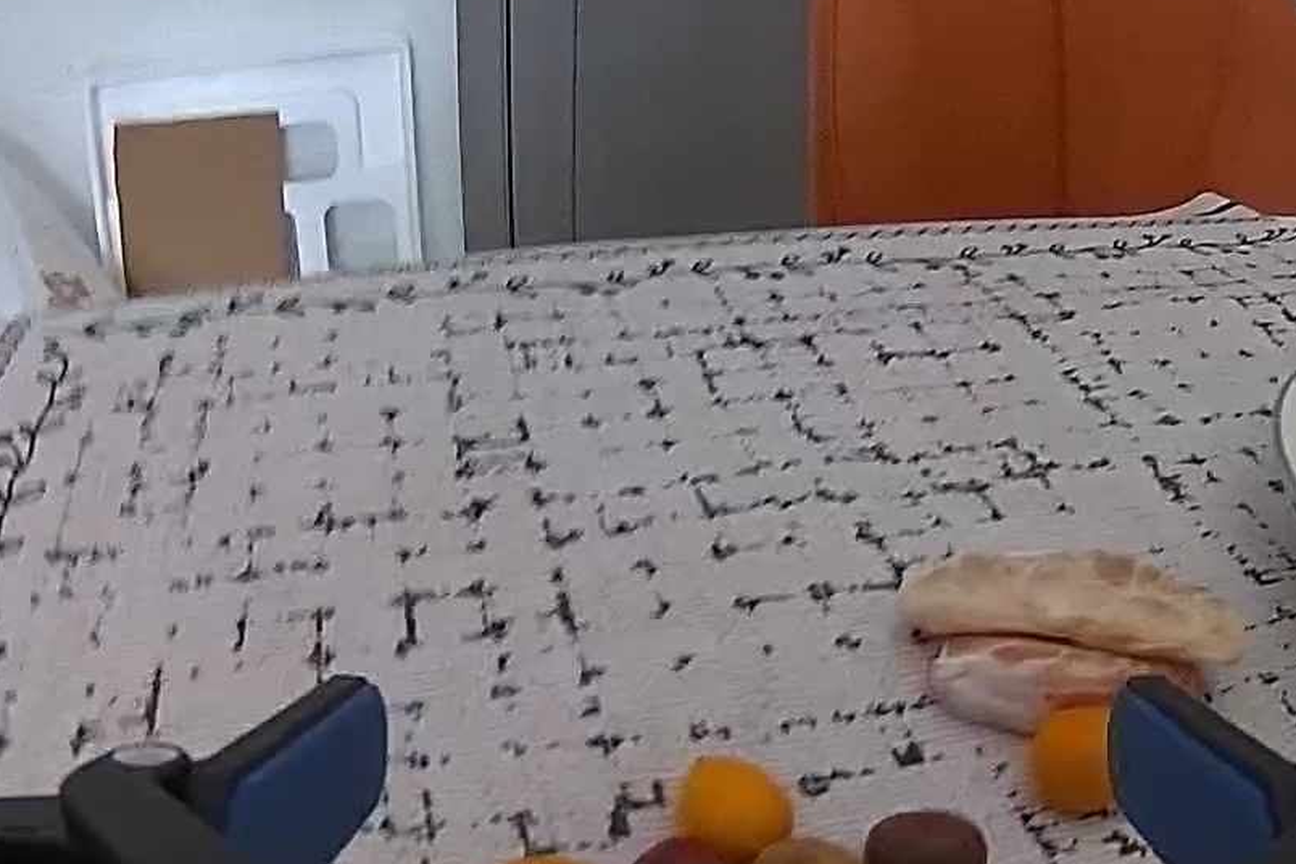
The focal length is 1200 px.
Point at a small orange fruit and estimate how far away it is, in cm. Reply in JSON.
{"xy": [735, 806], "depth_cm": 23.9}
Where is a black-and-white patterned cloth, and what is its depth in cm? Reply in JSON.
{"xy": [606, 460], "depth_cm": 37.4}
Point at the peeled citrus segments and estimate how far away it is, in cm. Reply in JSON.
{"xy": [1066, 632], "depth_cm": 29.3}
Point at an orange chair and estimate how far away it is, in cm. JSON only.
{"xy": [1074, 41], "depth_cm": 85.0}
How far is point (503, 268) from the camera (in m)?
0.494
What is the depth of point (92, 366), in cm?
40.7
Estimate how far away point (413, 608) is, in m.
0.307
